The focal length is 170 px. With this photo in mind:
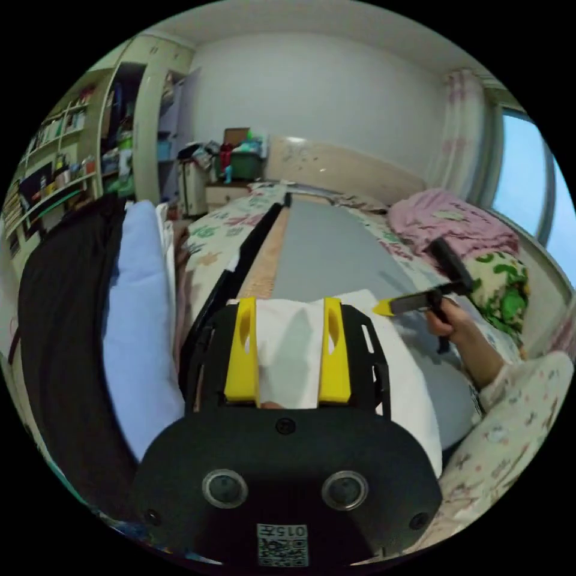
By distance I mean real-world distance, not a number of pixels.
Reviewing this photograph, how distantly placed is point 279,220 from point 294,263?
1.948 ft

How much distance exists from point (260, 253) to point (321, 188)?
2.93 metres

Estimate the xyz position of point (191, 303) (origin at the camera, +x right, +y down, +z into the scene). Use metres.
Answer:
(-0.295, 0.030, 0.447)

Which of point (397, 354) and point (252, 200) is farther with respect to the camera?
point (252, 200)

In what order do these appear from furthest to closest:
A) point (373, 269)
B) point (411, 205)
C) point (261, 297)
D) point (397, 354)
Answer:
point (411, 205), point (373, 269), point (261, 297), point (397, 354)

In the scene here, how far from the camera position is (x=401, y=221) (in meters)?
1.58

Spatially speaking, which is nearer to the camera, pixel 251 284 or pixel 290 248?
pixel 251 284

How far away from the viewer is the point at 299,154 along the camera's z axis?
8.176 ft

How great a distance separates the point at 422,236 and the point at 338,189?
2232 millimetres

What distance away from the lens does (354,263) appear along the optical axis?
0.77m

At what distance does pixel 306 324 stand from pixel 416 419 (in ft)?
1.15

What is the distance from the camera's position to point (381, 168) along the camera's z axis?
8.121 feet

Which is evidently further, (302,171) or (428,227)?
(302,171)

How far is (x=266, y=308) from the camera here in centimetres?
45.0

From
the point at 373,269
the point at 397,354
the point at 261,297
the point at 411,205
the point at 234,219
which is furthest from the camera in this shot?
the point at 411,205

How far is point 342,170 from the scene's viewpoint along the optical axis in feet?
8.54

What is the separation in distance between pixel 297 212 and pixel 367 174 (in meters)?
2.47

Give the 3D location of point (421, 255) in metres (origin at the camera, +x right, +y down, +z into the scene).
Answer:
(1.115, -0.330, 1.164)

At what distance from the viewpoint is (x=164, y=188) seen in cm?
270.4

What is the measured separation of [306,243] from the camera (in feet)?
2.80

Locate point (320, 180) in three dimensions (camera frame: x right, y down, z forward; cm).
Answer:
(54.9, -214.8, 275.9)

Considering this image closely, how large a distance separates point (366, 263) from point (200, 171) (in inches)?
123.65

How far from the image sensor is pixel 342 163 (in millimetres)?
2528
